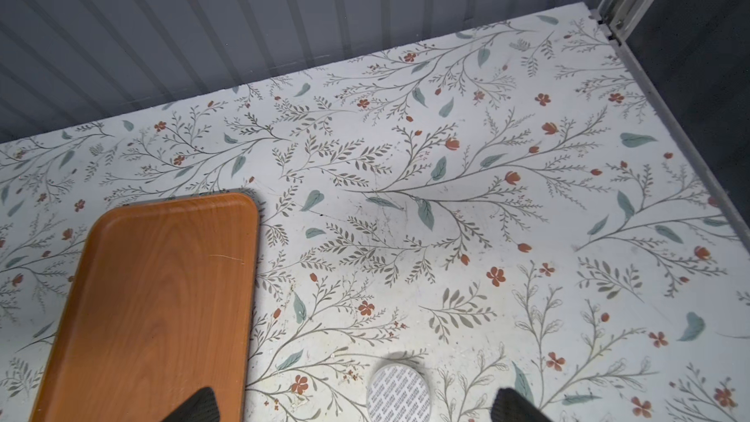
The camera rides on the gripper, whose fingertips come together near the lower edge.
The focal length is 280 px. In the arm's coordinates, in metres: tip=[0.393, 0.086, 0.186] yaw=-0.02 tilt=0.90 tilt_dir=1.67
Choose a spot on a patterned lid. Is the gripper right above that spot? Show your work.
Patterned lid: at (398, 397)
Going straight down, the gripper lands at: (387, 392)
Offset right in the picture ≈ 0.009 m
Offset up in the picture ≈ -0.004 m
Picture right, in the arm's axes = (cos(yaw), sin(yaw)) = (cos(-0.02), sin(-0.02)) = (1.000, -0.020)
Picture up, in the arm's axes = (-sin(yaw), cos(yaw)) = (0.020, 1.000)
Move = offset right × picture right + offset up × picture up = 0.009 × (1.000, -0.020) + (-0.004) × (0.020, 1.000) = (0.009, -0.004) m
Goal = tip + move = (0.393, 0.086) + (0.009, -0.004) = (0.402, 0.082) m
Length of the move = √(0.009² + (-0.004)²) = 0.010 m
Lined up (within 0.02 m)? 0.010 < 0.02, so yes
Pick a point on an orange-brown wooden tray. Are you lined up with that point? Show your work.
Orange-brown wooden tray: at (153, 337)
Going straight down, the gripper lands at: (387, 392)
Offset right in the picture ≈ -0.241 m
Offset up in the picture ≈ 0.043 m
Picture right, in the arm's axes = (cos(yaw), sin(yaw)) = (cos(-0.02), sin(-0.02)) = (1.000, -0.020)
Picture up, in the arm's axes = (-sin(yaw), cos(yaw)) = (0.020, 1.000)
Move = offset right × picture right + offset up × picture up = -0.241 × (1.000, -0.020) + 0.043 × (0.020, 1.000) = (-0.240, 0.048) m
Goal = tip + move = (0.393, 0.086) + (-0.240, 0.048) = (0.153, 0.134) m
Length of the move = √((-0.240)² + 0.048²) = 0.245 m
Lined up (within 0.02 m)? 0.245 ≥ 0.02, so no
